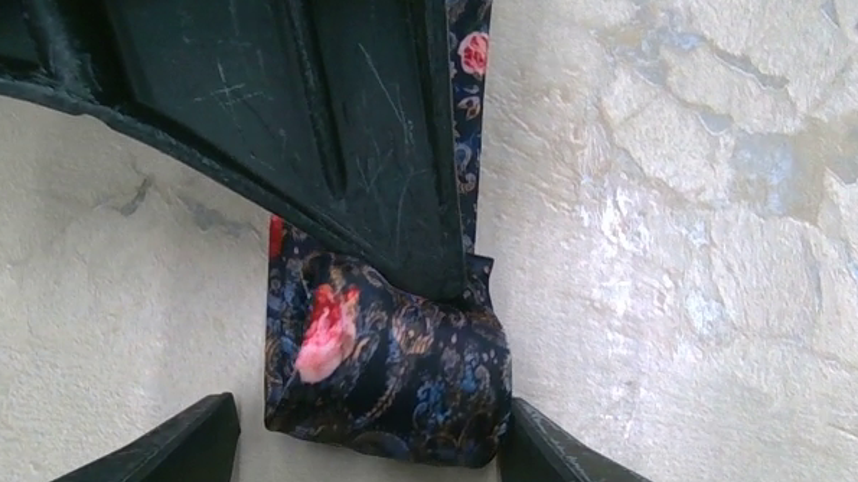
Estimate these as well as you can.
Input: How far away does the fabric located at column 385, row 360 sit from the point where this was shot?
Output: 12.3 centimetres.
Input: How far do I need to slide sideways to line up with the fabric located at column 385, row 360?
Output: Right 0.5 centimetres.
